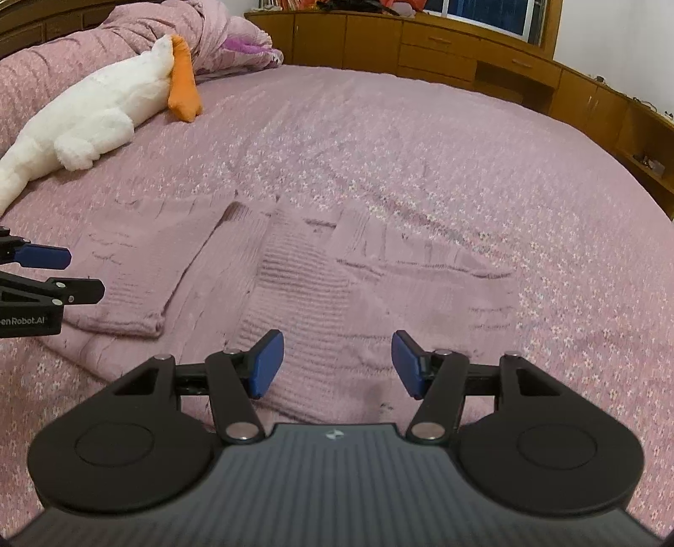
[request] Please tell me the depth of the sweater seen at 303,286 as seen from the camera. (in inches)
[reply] 9.6 in
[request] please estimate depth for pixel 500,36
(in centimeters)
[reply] 170.0 cm
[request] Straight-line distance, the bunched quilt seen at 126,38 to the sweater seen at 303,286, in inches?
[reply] 39.3 in
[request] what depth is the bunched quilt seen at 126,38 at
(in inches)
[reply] 23.4 in
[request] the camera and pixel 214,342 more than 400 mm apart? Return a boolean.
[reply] False
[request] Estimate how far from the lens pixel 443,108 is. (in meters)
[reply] 0.821 m
